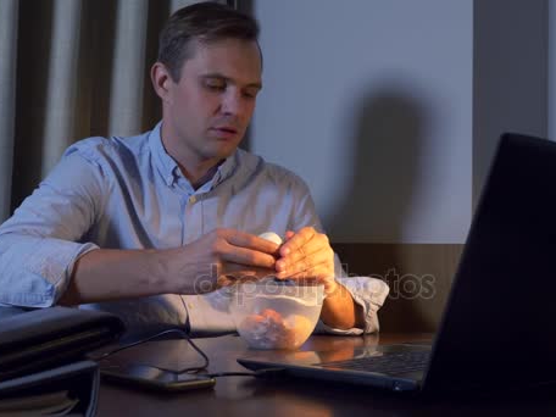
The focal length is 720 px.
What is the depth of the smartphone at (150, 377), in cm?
74.1
